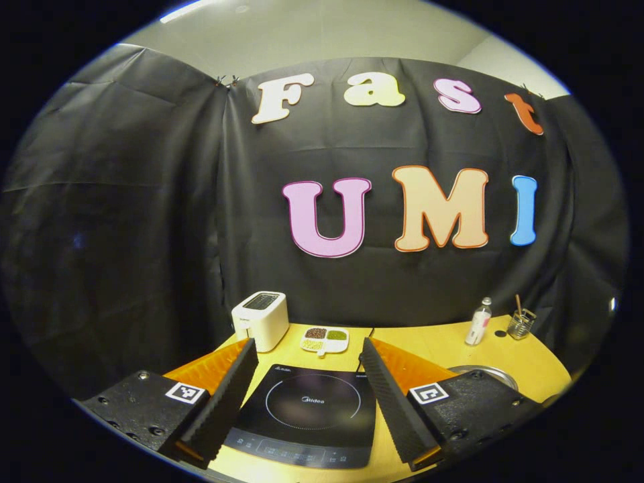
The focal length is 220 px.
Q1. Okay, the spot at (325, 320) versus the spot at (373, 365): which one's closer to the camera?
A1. spot at (373, 365)

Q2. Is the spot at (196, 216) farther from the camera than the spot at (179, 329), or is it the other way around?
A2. spot at (196, 216)

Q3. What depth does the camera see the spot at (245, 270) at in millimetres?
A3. 760

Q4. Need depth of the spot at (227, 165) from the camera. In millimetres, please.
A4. 751

